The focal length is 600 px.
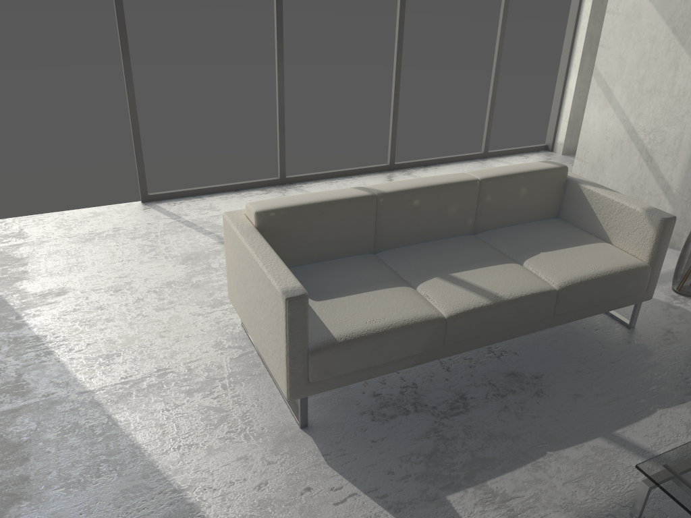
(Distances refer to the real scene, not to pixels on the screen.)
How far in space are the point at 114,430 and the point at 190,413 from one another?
0.91 ft

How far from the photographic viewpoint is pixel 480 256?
2758 mm

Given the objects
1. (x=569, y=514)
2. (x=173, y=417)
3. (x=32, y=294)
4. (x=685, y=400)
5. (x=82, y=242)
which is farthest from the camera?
(x=82, y=242)

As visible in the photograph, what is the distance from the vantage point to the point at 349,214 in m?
2.64

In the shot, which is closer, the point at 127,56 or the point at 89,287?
the point at 89,287

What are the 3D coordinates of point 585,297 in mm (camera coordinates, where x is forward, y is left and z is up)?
(2631, -1055, -171)

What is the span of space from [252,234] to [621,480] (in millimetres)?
1628

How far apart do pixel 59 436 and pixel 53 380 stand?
13.9 inches

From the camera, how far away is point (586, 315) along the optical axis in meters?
2.72

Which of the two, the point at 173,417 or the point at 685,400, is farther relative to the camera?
the point at 685,400

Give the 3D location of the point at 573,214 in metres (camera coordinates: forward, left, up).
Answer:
(3.15, -1.20, 0.23)

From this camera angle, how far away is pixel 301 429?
2261mm

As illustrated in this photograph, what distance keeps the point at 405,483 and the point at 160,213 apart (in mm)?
2703

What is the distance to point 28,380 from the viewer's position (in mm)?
2469

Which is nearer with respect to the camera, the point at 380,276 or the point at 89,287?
the point at 380,276

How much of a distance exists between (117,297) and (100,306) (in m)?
0.10

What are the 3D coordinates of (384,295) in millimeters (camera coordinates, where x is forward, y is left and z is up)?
(2420, -160, -146)

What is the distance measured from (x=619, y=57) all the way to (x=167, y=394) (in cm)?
348

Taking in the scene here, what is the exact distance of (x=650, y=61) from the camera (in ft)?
12.2

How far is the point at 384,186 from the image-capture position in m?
2.76

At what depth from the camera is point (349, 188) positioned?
273 centimetres

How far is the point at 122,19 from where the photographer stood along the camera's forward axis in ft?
12.0

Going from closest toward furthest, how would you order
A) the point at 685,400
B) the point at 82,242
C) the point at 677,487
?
1. the point at 677,487
2. the point at 685,400
3. the point at 82,242
